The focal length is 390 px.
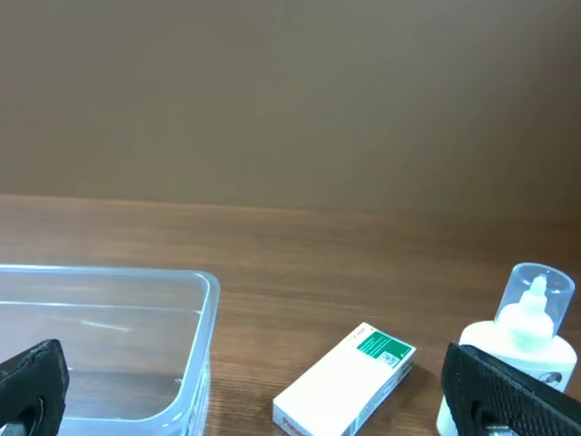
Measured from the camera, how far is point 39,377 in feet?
0.260

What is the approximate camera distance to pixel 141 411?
0.290 metres

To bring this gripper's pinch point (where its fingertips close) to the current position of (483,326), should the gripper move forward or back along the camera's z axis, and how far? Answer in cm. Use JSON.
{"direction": "forward", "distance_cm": 15.7}

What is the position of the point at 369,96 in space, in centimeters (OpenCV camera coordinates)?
(11.1, -17.2, 56.1)

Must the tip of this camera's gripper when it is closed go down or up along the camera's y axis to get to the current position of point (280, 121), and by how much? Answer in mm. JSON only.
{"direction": "up", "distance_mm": 177}

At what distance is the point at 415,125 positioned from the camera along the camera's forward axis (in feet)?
1.887

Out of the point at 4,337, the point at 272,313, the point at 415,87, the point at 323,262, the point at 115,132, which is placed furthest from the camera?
the point at 115,132

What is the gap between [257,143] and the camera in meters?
0.600

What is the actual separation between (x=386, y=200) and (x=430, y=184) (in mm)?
68

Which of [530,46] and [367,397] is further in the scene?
[530,46]

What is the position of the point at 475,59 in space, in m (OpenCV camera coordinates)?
(0.244, -0.209, 0.533)

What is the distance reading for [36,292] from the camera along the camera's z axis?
292 millimetres

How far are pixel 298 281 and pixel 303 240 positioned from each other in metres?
0.102

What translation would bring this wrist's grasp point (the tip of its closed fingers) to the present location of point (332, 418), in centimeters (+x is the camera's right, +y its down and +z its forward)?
(3.4, 10.1, 17.2)

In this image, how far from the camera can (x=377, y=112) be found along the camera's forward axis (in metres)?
0.570

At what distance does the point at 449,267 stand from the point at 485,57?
0.920ft

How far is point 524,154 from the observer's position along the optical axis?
1.924 ft

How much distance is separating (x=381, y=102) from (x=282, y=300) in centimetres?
32.0

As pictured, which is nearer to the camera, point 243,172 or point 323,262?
point 323,262

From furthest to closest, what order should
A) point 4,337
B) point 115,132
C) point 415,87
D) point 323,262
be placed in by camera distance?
point 115,132
point 415,87
point 323,262
point 4,337

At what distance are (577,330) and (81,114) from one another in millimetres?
694

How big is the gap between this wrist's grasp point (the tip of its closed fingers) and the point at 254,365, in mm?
262

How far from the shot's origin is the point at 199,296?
0.277m

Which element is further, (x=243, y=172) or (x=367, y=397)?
(x=243, y=172)

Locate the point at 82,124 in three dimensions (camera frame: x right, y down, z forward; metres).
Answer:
(-0.329, -0.149, 0.599)

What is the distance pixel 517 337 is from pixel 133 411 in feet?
0.874

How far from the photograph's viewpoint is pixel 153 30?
534mm
